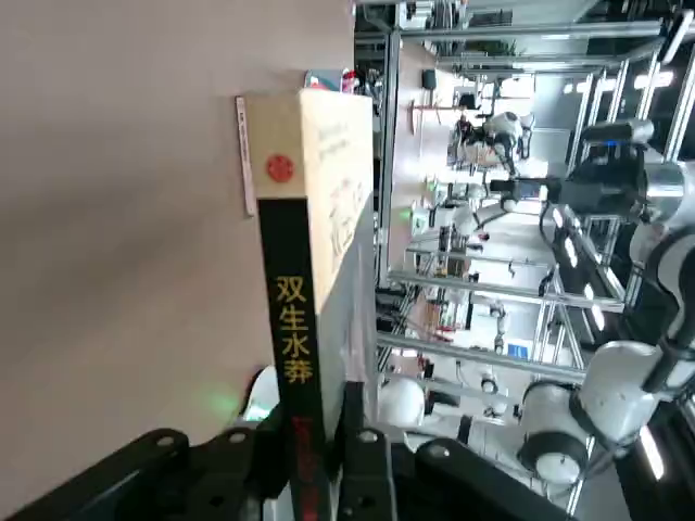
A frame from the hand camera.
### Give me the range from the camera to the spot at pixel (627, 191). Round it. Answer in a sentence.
That's 0.47 m.

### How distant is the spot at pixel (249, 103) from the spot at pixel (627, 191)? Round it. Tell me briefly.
0.51 m

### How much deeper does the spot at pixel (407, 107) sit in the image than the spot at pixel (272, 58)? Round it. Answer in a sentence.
I'd say 1.38 m.

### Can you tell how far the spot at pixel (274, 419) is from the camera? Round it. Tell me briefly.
0.12 m.

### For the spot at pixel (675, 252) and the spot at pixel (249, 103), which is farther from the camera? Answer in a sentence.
The spot at pixel (675, 252) is farther.

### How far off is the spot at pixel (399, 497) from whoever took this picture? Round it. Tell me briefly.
Estimated at 0.08 m.

